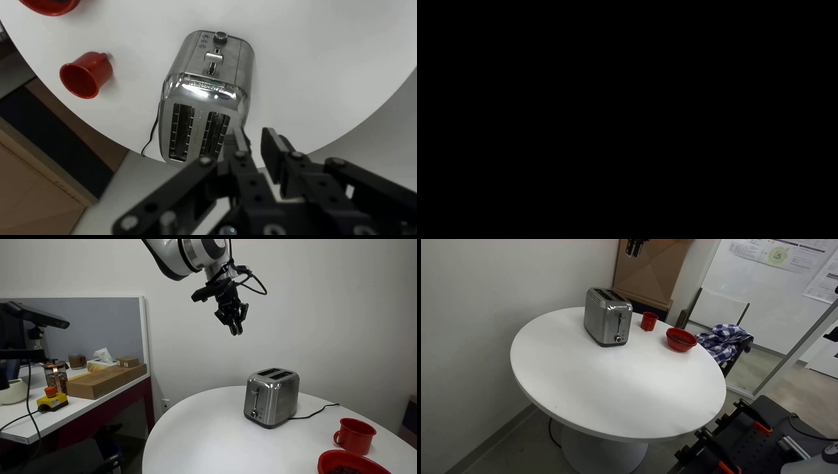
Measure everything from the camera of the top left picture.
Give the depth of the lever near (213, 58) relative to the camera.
The lever near (213, 58) appears at a camera distance of 15.5 inches.
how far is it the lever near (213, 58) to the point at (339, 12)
Measured in 3D, the distance from the lever near (213, 58) to the point at (339, 12) is 9.6 inches.
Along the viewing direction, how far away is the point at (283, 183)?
From the viewpoint of this photo, the point at (283, 183) is 5.4 inches away.
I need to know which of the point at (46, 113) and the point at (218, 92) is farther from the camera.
Of the point at (46, 113) and the point at (218, 92), the camera is farther from the point at (46, 113).
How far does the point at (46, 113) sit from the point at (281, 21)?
Measured point to point, the point at (281, 21) and the point at (46, 113) are 39.2 inches apart.
